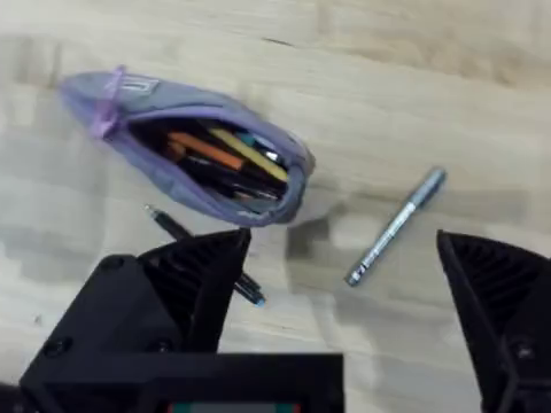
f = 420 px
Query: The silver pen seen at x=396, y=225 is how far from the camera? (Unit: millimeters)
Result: It's roughly 397 millimeters from the lens.
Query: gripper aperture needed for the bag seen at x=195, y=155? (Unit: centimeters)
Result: About 8.6 centimeters across.
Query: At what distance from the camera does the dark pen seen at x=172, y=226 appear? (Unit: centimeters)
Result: 40.5 centimeters from the camera.
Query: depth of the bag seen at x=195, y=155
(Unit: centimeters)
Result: Around 37.8 centimeters.
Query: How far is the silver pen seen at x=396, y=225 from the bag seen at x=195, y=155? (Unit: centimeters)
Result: Around 19.5 centimeters, point to point.
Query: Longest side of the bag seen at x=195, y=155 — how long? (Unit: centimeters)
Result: About 22.4 centimeters, I think.
